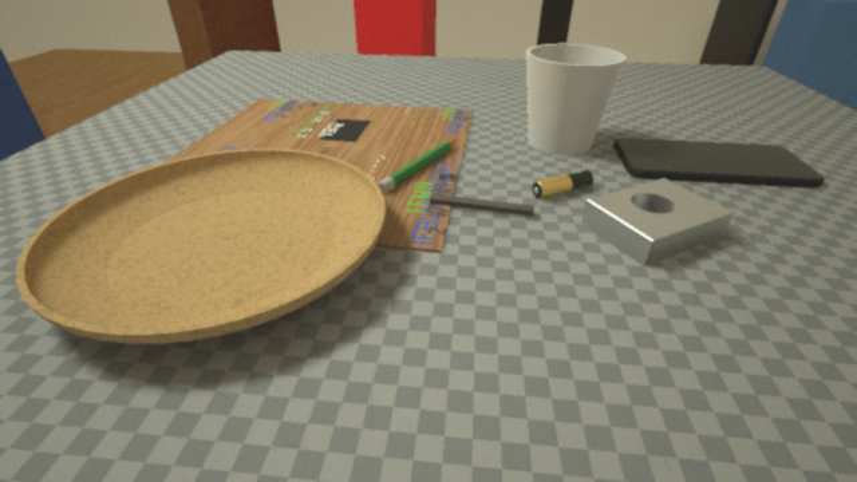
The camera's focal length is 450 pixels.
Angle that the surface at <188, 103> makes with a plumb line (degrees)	90°
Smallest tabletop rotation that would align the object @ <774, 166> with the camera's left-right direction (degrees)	6°
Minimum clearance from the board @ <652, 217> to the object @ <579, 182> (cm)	3.5 cm
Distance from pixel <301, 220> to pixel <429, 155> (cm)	13.2 cm
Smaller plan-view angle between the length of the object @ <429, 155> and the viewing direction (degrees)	32°
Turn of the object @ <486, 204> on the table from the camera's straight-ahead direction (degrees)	77°
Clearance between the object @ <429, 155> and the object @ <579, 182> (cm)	9.2 cm
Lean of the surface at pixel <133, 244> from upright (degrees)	90°
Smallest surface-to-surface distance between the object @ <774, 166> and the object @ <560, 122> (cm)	2.0 cm
